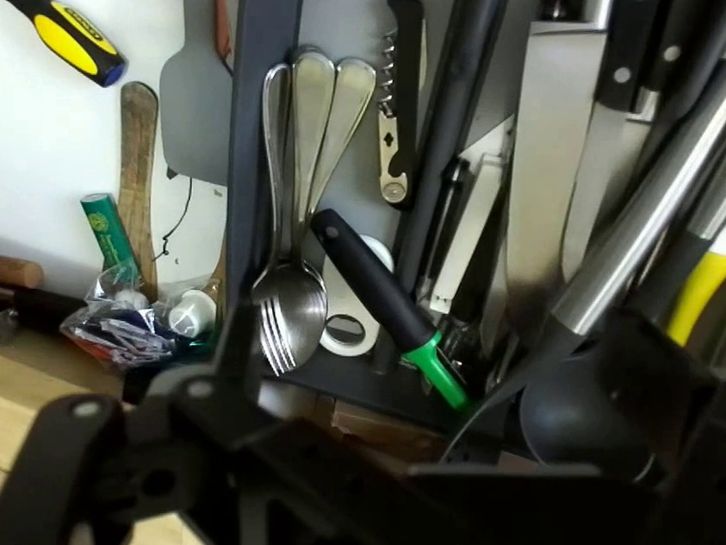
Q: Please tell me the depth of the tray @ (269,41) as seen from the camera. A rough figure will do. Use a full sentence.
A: The tray @ (269,41) has a depth from the camera of 0.34 meters.
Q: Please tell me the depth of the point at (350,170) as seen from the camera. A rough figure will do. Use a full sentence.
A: The point at (350,170) has a depth from the camera of 0.40 meters.
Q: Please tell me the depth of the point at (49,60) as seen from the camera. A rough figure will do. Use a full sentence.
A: The point at (49,60) has a depth from the camera of 0.41 meters.
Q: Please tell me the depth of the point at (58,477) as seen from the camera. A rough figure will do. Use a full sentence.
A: The point at (58,477) has a depth from the camera of 0.09 meters.
